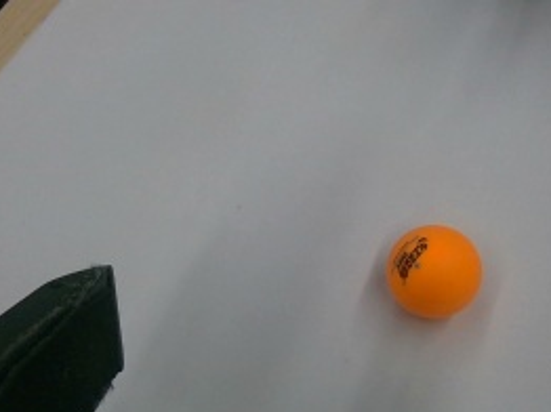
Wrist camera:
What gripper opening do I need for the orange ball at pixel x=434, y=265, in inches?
1.5 in
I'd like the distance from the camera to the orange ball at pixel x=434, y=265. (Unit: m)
0.186 m
